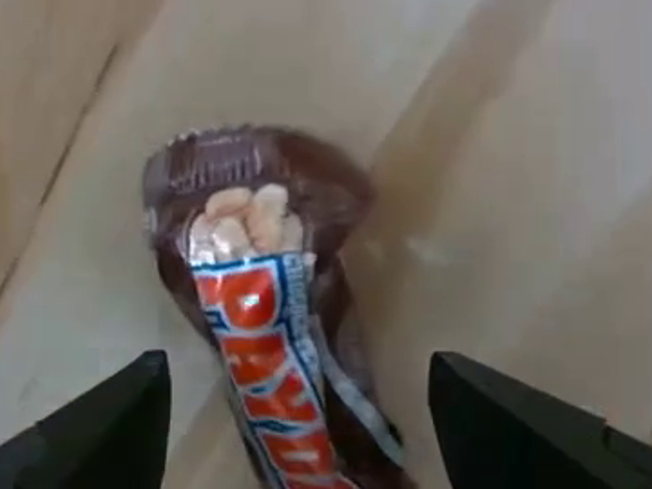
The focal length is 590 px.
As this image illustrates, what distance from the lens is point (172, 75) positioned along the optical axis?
0.096 meters

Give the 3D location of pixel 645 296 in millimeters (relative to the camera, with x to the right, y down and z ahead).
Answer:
(64, 11, 126)

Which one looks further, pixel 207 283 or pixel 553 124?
pixel 553 124

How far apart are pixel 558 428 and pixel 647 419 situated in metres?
0.076

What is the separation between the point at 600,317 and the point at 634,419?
30mm

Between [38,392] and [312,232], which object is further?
[38,392]

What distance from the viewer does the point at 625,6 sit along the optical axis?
4.09 inches

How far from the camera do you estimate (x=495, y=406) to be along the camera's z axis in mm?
85

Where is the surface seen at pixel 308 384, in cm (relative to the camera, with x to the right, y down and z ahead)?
(-0.3, 2.2, 9.2)

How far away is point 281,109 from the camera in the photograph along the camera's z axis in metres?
0.101

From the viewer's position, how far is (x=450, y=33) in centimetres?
10.1

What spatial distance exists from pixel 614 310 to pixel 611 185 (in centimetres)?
2.7

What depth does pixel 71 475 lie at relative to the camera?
2.29 inches

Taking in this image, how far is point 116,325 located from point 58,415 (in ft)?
0.131

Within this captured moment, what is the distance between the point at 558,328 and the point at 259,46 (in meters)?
0.082

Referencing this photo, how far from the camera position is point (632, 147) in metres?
0.114

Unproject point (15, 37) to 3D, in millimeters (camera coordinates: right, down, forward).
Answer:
(-50, -34, 90)

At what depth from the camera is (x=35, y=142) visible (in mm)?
97

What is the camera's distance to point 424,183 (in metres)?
0.110

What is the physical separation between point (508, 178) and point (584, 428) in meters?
0.049
